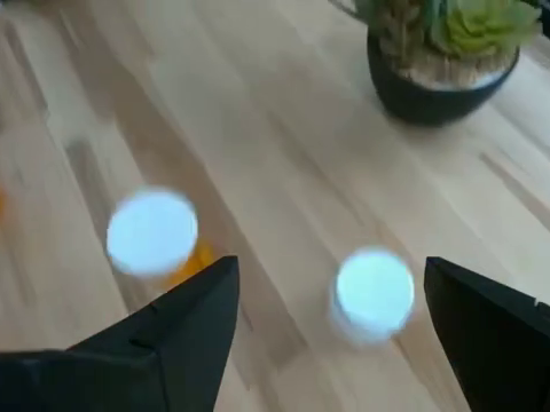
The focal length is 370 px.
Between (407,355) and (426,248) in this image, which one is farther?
(426,248)

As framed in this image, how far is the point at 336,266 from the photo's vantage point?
242 millimetres

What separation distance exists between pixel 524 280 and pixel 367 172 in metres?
0.125

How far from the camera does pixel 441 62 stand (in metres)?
0.230

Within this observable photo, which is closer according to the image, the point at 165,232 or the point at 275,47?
the point at 165,232

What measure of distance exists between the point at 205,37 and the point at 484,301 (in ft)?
1.119

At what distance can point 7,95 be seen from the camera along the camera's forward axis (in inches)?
13.14

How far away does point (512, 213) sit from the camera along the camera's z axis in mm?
246

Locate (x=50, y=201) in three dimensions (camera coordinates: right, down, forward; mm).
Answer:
(-163, -3, 283)

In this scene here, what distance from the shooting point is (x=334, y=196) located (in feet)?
0.867

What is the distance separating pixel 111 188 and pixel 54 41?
0.592 ft

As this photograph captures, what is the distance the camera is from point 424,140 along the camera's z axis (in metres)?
0.277

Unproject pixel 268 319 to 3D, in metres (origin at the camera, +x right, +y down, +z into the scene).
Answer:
(-0.003, 0.071, 0.232)

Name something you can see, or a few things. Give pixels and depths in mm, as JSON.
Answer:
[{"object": "bottle", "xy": [374, 290], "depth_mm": 164}, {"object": "green potted plant", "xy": [446, 46], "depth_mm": 226}]

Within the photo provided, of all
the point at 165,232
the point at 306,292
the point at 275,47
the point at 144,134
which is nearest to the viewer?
the point at 165,232

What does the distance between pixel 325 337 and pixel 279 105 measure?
0.182 m

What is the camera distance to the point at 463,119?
10.58 inches

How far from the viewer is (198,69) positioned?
1.079 feet
